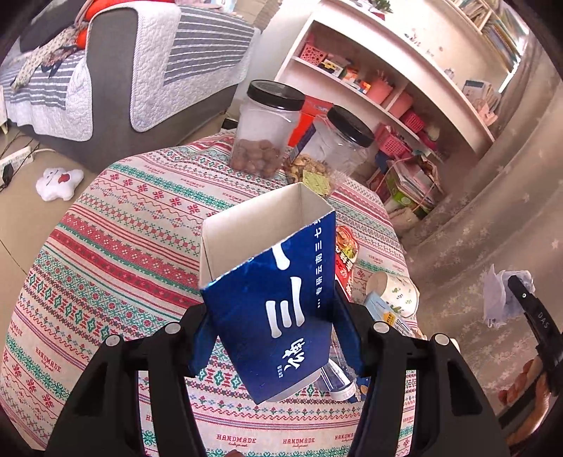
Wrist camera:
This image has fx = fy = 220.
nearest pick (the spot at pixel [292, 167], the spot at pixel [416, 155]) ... The spot at pixel [292, 167]
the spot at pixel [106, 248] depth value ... 193 mm
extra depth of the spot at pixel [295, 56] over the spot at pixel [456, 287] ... 126 mm
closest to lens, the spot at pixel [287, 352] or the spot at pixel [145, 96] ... The spot at pixel [287, 352]
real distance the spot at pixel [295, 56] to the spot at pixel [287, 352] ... 973 mm
